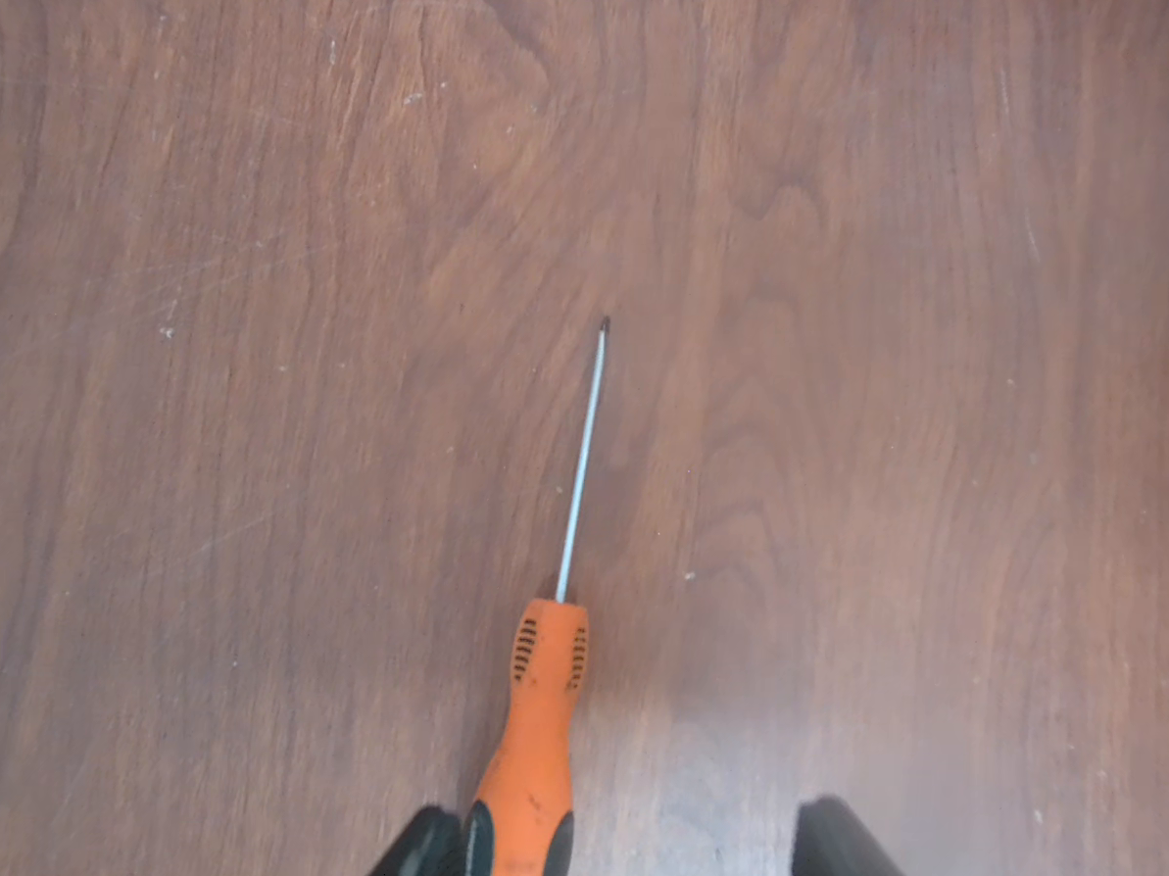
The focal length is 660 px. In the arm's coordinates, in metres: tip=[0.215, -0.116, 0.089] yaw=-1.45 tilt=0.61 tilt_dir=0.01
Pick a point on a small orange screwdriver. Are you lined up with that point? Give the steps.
Small orange screwdriver: at (533, 762)
Where the gripper would land if it went straight down: (613, 697)
Error right in the image: about -0.019 m
Error up in the image: about -0.010 m
Image right, in the arm's axes = (cos(yaw), sin(yaw)) = (cos(-1.45), sin(-1.45)) = (0.121, -0.993)
Image up, in the arm's axes = (-sin(yaw), cos(yaw)) = (0.993, 0.121)
Move = error right * image right + error up * image up = -0.019 * (0.121, -0.993) + (-0.010) * (0.993, 0.121) = (-0.012, 0.018) m
Target = tip + move = (0.215, -0.116) + (-0.012, 0.018) = (0.203, -0.098) m
Distance to move = sqrt((-0.012)^2 + 0.018^2) = 0.022 m
Lined up (within 0.02 m)? 0.022 >= 0.02, so no
